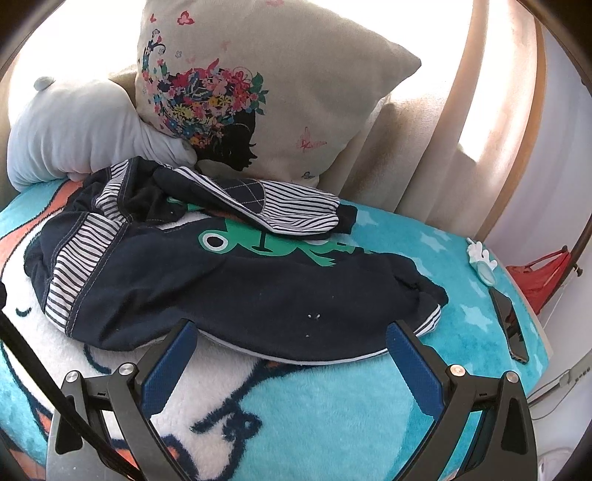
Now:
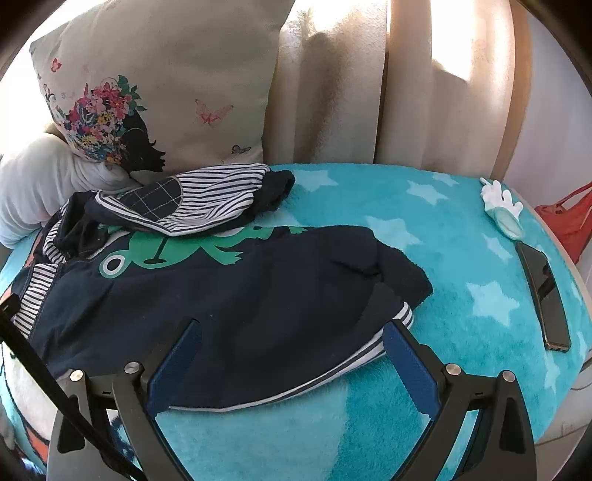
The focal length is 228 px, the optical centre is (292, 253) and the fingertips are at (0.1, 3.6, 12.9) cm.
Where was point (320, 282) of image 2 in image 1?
[390, 289]
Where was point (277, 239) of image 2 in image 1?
[357, 255]
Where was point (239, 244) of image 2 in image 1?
[329, 252]
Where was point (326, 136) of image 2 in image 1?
[369, 184]
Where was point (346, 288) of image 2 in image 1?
[404, 293]
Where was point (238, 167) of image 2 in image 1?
[314, 191]
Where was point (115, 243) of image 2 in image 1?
[204, 222]
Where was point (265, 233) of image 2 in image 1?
[349, 249]
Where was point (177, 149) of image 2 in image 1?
[268, 158]
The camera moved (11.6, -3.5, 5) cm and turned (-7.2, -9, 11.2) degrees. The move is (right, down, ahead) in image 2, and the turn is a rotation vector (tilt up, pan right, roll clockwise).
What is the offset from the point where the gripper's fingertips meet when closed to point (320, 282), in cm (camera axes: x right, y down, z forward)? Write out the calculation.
In image 1: (390, 289)
Lens distortion: too large to triangulate
Estimated depth ≈ 14.4 cm
Right of the camera = (x - centre x) · depth / focal length = (320 - 292) · 14.4 / 228 = 1.8 cm
Down from the camera = (y - centre y) · depth / focal length = (282 - 253) · 14.4 / 228 = 1.8 cm
From the fingertips = (right, down, depth) - fingertips = (1.8, 1.8, 14.4) - (0.1, 3.6, 12.9) = (1.7, -1.8, 1.5) cm
Between the fingers? no
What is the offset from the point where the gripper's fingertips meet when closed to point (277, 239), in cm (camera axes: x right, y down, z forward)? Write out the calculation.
In image 1: (357, 255)
Lens distortion: small
Without the rotation = (357, 255) rotated by (7.2, 9, -11.2) degrees = (395, 208)
Parallax in x = 395 - 277 = 118 px
Pixels from centre = 395 - 292 = 103 px
Depth = (focal length · move right - pixels from centre · move ahead) / parallax = (228 · 11.6 - 103 · 5) / 118 = (2644.8 - 515) / 118 = 2129.8 / 118 = 18.0 cm
Right of the camera = (x - centre x) · depth / focal length = (277 - 292) · 18.0 / 228 = -1.2 cm
Down from the camera = (y - centre y) · depth / focal length = (239 - 253) · 18.0 / 228 = -1.1 cm
From the fingertips = (right, down, depth) - fingertips = (-1.2, -1.1, 18.0) - (0.1, 3.6, 12.9) = (-1.3, -4.7, 5.1) cm
Between the fingers? no
